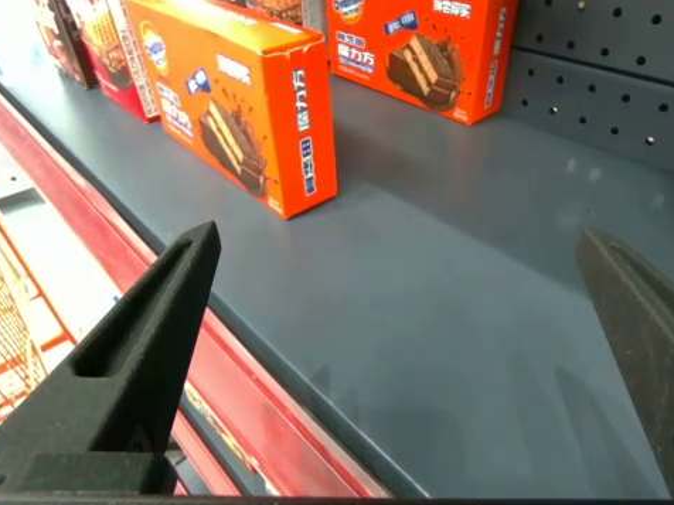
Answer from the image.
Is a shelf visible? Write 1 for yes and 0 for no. 1
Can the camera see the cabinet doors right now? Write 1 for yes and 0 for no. 0
